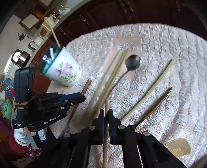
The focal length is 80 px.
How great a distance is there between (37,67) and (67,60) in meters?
1.13

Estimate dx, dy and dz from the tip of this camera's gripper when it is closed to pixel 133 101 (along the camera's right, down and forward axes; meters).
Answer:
(0.056, -0.018, 0.019)

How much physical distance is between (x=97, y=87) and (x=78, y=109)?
8.1 cm

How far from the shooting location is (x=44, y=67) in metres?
0.22

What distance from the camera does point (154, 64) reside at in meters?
0.15

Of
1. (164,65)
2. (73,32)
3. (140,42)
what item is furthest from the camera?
(73,32)

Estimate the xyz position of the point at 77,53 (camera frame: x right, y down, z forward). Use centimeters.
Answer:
(-12.4, -18.1, 32.7)

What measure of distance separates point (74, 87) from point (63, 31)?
38.77 inches

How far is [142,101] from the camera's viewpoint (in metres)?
0.14

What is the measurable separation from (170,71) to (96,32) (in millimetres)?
287

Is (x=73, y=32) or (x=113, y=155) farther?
(x=73, y=32)

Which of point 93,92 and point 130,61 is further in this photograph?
point 93,92

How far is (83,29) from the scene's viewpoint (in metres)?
0.66

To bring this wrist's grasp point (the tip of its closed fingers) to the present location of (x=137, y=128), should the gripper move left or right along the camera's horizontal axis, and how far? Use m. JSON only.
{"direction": "right", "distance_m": 0.058}

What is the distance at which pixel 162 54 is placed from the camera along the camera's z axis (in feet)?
0.46

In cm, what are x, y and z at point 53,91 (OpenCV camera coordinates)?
(-24.4, -0.2, 33.1)

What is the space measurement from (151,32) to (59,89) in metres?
0.39

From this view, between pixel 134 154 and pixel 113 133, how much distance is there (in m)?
0.03

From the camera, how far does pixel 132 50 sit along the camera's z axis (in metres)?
0.19

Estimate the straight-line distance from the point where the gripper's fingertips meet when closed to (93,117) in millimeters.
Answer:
60

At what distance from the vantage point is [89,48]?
0.936 ft

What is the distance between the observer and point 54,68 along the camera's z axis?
182mm

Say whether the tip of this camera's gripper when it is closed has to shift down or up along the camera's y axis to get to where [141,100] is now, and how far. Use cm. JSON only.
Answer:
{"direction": "up", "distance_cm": 2.0}

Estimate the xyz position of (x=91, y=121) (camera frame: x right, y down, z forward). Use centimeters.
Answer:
(-3.1, 7.0, 17.6)

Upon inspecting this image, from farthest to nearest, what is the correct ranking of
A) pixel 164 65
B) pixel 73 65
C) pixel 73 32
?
pixel 73 32 → pixel 73 65 → pixel 164 65

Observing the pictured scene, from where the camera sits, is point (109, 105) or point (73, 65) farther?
point (73, 65)

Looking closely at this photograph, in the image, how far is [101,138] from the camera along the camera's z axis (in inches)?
2.72
